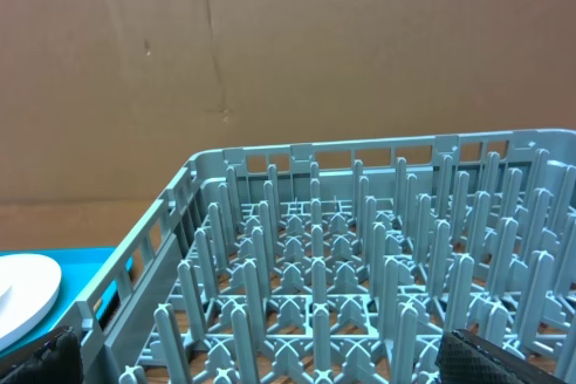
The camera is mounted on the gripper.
<question>How far past the fingertips, in the pointing direction, is the white plate @ 31,269?</question>
<answer>11.2 inches.</answer>
<question>What is the Euclidean distance from the gripper fingertips to the teal tray @ 80,261?</question>
<answer>17.5 inches.</answer>
<question>How far is the white plate @ 31,269 displaced sideways from the gripper fingers?</question>
<answer>Left 10.2 inches.</answer>
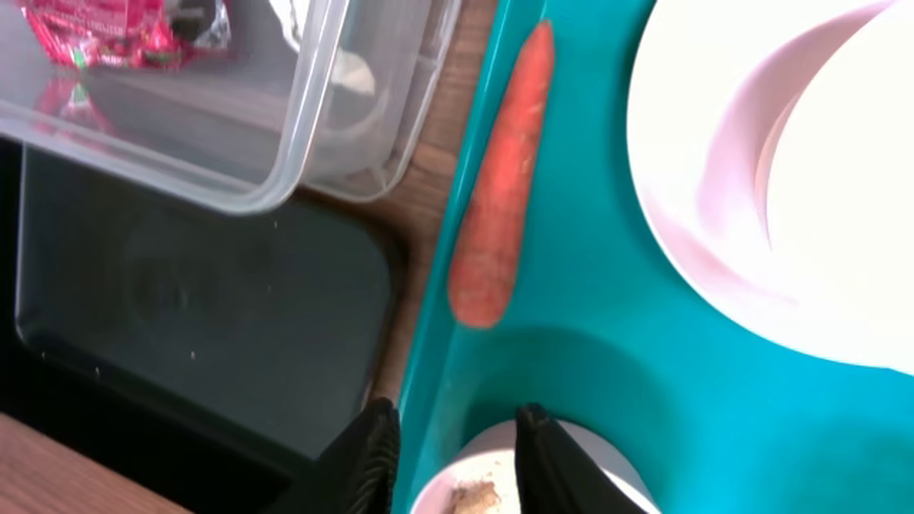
<question>How far past the fingertips, in the pointing direction, is the carrot @ 487,250?</question>
<answer>4.1 inches.</answer>
<question>How far is the carrot @ 487,250 displaced sideways from the gripper fingers?</question>
<answer>Right 0.5 inches.</answer>
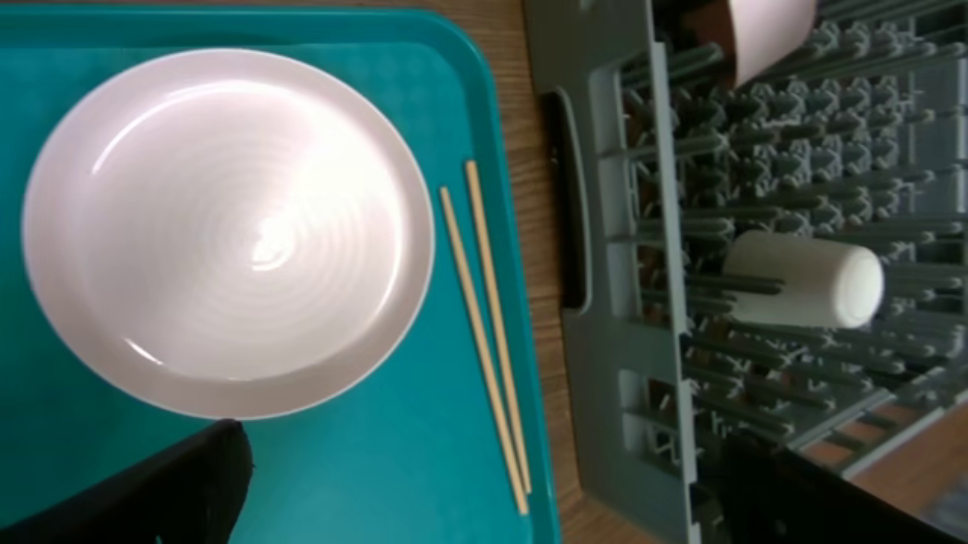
<question>How far past the fingertips, in the pointing direction, is the small white cup @ 828,271?</question>
<answer>8.9 inches.</answer>
<question>How far is the teal tray @ 381,463 displaced sideways from the gripper fingers?</question>
<answer>Left 2.5 inches.</answer>
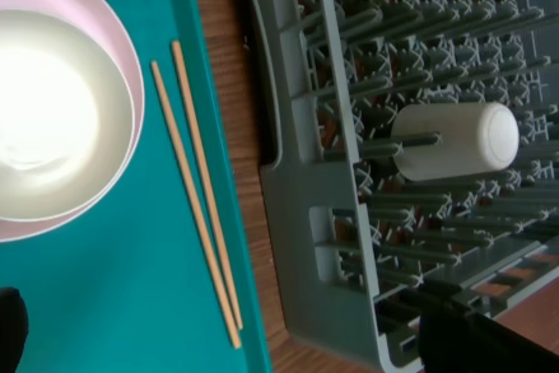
<question>How far past the fingertips, in the pointing direction, is the dish rack @ 408,18?</question>
<answer>12.0 inches.</answer>
<question>How far is the white bowl @ 17,116 displaced sideways from the gripper fingers?</question>
<answer>Left 5.2 inches.</answer>
